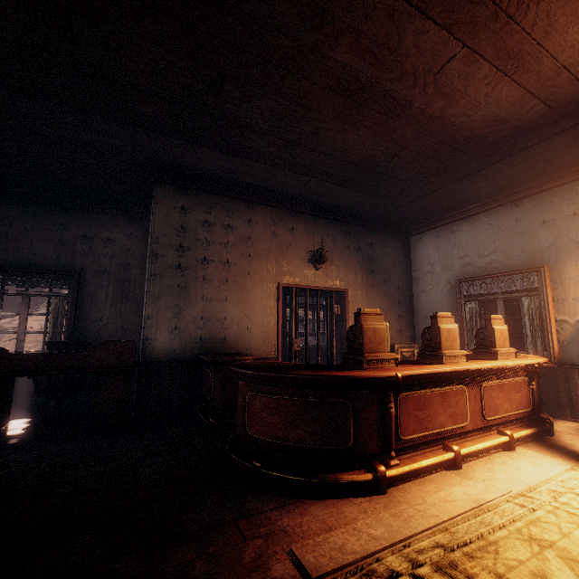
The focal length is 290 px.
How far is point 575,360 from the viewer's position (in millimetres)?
4480

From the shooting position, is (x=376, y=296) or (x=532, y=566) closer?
(x=532, y=566)

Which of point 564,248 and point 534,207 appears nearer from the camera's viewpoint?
point 564,248

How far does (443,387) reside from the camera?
3.05 m

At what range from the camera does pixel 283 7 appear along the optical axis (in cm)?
235

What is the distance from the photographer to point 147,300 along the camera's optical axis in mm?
4465

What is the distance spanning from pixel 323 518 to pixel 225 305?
3502 mm

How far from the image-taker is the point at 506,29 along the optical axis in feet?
8.22

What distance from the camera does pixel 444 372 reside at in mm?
3170

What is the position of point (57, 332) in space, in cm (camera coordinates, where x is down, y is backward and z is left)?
(81, -544, 436)

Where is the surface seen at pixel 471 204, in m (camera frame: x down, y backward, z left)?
(-1.75, -5.98, -3.77)

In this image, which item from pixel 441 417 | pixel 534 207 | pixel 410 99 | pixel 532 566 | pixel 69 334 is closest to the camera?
pixel 532 566

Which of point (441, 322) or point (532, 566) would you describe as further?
point (441, 322)

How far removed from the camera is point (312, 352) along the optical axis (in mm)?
7930

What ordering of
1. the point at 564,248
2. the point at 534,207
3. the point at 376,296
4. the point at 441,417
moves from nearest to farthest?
the point at 441,417
the point at 564,248
the point at 534,207
the point at 376,296

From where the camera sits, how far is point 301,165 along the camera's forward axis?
15.0 feet

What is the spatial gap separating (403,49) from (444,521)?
3944mm

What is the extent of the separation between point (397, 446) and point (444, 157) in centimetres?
406

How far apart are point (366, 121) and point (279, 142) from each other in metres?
1.19

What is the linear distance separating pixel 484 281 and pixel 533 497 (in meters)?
4.28

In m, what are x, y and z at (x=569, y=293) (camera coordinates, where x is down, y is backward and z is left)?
(0.06, -4.60, -4.45)

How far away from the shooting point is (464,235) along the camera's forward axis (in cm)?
618

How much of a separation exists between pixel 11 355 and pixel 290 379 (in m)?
3.42
